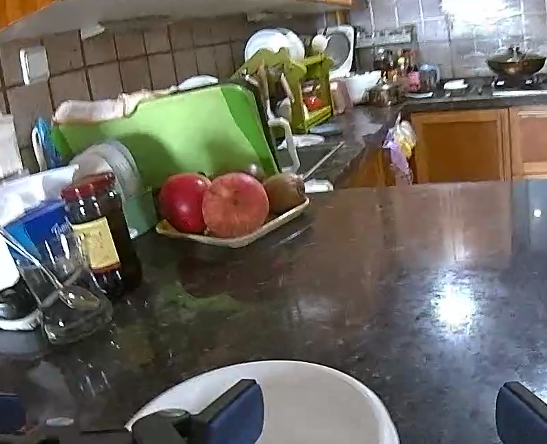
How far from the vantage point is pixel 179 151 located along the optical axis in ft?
2.736

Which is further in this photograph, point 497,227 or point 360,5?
point 360,5

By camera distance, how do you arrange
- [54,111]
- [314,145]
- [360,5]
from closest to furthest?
[54,111], [314,145], [360,5]

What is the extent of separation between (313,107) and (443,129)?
69.8 centimetres

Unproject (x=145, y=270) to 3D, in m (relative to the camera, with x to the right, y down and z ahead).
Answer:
(-0.158, 0.057, 0.617)

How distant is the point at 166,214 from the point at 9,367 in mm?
287

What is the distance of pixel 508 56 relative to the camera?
8.356ft

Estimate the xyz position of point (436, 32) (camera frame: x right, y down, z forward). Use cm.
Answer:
(93.3, -116.5, 285.7)

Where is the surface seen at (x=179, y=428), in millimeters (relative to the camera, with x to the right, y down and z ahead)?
(-20, 39, 94)

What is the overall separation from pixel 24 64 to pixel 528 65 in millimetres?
2345

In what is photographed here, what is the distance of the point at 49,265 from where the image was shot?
53.3 centimetres

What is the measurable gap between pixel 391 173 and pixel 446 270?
5.431 feet

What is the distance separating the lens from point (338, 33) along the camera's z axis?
2735mm

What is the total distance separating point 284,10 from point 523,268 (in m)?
2.203

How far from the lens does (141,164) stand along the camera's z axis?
877 mm

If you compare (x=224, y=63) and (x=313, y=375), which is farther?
(x=224, y=63)

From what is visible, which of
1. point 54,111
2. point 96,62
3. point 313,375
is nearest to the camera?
point 313,375

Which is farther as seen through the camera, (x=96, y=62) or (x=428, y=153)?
(x=428, y=153)

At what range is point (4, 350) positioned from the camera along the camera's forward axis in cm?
49.7

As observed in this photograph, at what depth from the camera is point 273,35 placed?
2008 mm

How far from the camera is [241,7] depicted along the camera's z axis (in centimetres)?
182.9

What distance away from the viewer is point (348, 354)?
0.369m

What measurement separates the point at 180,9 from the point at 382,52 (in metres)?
1.662
